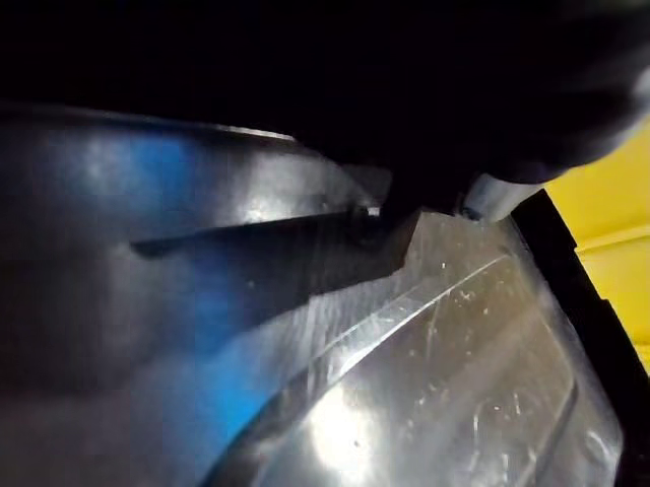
Input: Estimate the camera's range to the spot at pixel 361,298.
A) 7.2cm
B) 15.8cm
C) 10.7cm
Output: C) 10.7cm
Input: So how far away from us is the spot at pixel 165,152 in this picture?
A) 3.8cm
B) 15.7cm
C) 32.2cm
D) 7.7cm
Output: D) 7.7cm
Input: Is the spot at pixel 379,265 nearer to the point the photo was taken from than the spot at pixel 157,204?
A) No
B) Yes
Output: A) No
Input: which is deeper the spot at pixel 488,339 or the spot at pixel 245,236
A) the spot at pixel 488,339
B) the spot at pixel 245,236
Output: A) the spot at pixel 488,339
Input: Depth of the spot at pixel 401,257 from the viewer?
A) 19.9cm
B) 12.4cm
C) 7.8cm
D) 4.9cm
Output: B) 12.4cm
